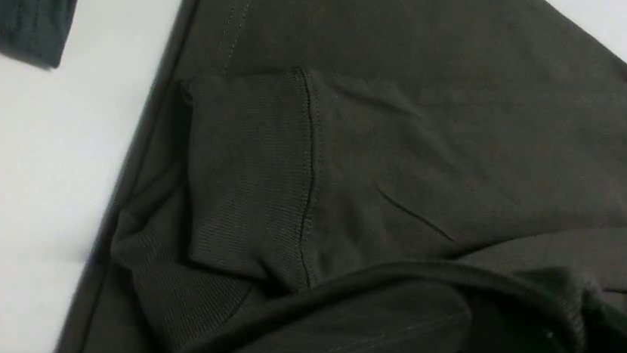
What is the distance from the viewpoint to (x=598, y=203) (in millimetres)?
439

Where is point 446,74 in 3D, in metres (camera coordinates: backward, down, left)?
(-0.372, -0.055, -0.072)

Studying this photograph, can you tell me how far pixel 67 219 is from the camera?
0.808 feet

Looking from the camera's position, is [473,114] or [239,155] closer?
[239,155]

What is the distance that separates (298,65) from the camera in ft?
1.038

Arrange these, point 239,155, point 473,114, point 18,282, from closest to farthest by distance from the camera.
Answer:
point 18,282 < point 239,155 < point 473,114

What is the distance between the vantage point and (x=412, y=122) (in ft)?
1.157

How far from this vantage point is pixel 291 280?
292 millimetres

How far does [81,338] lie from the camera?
244 mm

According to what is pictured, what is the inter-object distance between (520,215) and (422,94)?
93 mm

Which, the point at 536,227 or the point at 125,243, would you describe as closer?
the point at 125,243

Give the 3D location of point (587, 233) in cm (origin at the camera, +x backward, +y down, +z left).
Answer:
(-42.6, 3.4, -16.5)

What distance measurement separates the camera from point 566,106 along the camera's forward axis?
0.433m

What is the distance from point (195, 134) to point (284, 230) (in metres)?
0.058

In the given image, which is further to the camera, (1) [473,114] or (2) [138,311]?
(1) [473,114]

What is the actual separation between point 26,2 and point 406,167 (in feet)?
0.631

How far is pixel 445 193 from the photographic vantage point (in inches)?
14.20

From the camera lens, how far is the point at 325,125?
31.8cm

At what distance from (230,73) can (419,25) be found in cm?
12.0

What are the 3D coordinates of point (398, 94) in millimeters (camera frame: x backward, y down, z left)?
(-348, -41, -43)

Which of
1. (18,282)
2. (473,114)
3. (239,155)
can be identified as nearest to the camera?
(18,282)

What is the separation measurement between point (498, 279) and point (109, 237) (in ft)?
0.583

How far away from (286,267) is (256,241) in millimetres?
18
